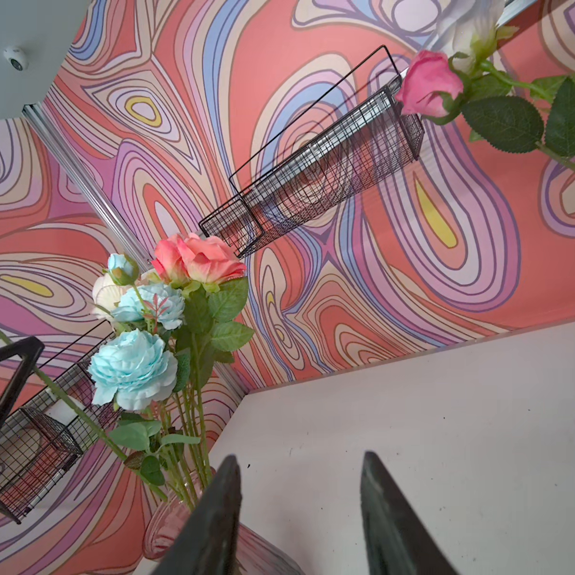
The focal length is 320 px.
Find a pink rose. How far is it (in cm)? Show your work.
Location: (429, 76)
Edges: (406, 75), (455, 97)
Span in the image = sqrt((455 - 406)^2 + (97 - 75)^2) = 54 px
True span: about 4.7 cm
Depth = focal length * true span / span in the image = 320 * 4.7 / 54 = 27.9 cm
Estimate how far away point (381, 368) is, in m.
0.726
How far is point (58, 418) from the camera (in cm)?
58.3
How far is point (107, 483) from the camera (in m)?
0.738
